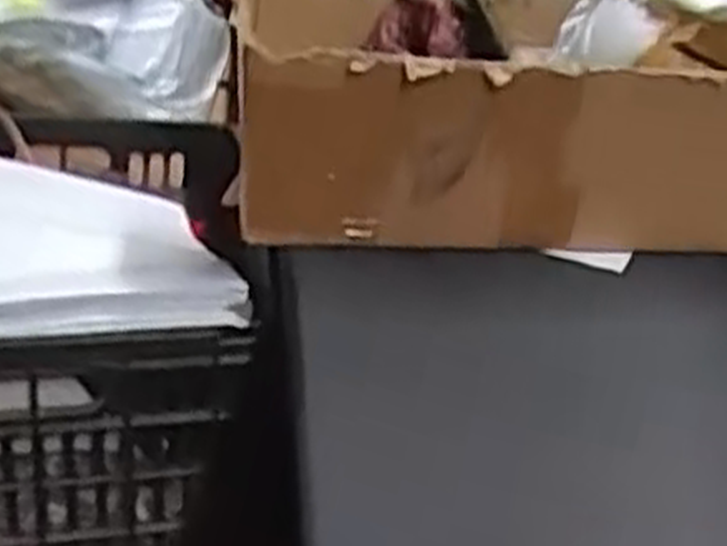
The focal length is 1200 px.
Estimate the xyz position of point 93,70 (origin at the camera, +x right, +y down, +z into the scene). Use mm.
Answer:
(-304, -230, 1408)

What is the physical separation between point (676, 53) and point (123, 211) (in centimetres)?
50.5

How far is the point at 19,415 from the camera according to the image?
844 mm

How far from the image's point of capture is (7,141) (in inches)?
45.85

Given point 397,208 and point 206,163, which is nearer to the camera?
point 397,208

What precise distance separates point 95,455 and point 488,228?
0.33 meters

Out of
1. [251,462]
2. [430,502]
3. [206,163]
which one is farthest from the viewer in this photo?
[206,163]

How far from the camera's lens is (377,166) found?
2.750 feet

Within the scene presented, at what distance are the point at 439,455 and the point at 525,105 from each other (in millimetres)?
246

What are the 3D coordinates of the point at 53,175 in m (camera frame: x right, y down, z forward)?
(-0.274, -0.087, 1.109)

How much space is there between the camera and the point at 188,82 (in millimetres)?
1434

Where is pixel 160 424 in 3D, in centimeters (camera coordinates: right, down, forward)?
(-14.4, 10.8, 87.3)

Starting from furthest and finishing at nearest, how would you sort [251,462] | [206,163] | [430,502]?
1. [206,163]
2. [251,462]
3. [430,502]

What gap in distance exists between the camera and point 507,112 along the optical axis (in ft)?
2.70

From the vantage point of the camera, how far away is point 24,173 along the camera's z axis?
1.10 m

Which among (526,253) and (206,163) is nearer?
(526,253)

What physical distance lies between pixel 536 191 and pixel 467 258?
73mm

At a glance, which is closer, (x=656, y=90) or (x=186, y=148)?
(x=656, y=90)

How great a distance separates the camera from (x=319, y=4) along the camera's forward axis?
3.173 ft

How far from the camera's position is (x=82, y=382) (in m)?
0.85

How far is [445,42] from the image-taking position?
0.91 meters

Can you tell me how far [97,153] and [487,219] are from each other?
20.14 inches

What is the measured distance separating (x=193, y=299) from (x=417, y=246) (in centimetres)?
16.3
